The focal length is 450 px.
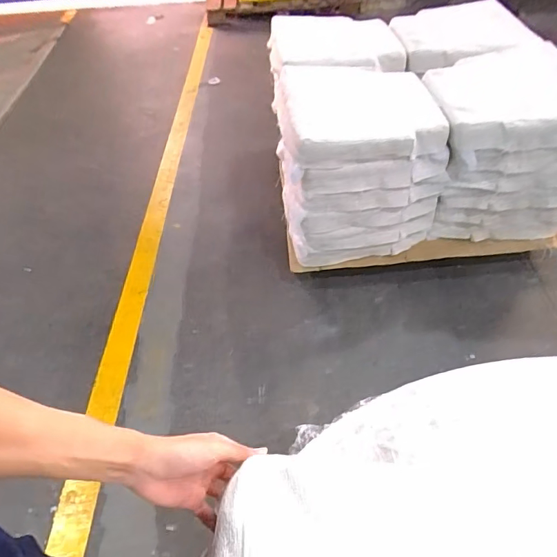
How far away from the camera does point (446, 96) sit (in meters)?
1.660

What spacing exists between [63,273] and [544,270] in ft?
6.371

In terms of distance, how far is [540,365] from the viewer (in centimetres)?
65.8

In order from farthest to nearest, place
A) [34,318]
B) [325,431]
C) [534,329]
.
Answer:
[34,318] > [534,329] > [325,431]

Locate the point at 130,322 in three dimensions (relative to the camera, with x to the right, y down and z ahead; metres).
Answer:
(-0.579, 0.174, 1.771)

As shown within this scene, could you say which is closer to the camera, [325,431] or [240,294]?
[325,431]

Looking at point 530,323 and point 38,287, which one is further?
point 38,287

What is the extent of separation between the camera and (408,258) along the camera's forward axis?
5.566 ft

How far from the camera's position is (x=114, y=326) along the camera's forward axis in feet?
5.788

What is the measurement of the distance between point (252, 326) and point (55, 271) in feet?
3.252

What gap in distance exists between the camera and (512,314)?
1596 mm

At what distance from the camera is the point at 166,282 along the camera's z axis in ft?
6.192

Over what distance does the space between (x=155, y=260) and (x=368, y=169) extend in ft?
3.404

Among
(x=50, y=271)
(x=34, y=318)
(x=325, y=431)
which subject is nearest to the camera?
(x=325, y=431)

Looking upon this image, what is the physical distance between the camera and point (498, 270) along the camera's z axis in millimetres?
1690

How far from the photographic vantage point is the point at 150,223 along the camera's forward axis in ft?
6.946

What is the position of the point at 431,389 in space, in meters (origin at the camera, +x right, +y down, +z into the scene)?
(0.224, 0.162, 0.660)

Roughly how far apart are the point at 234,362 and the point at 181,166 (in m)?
1.196

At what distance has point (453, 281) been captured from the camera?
1.731m

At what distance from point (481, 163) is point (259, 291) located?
34.94 inches

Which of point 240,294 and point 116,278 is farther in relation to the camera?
point 116,278

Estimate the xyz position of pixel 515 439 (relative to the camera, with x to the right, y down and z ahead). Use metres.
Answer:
(0.309, 0.210, 0.589)

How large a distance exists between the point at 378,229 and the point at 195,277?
2.457 ft
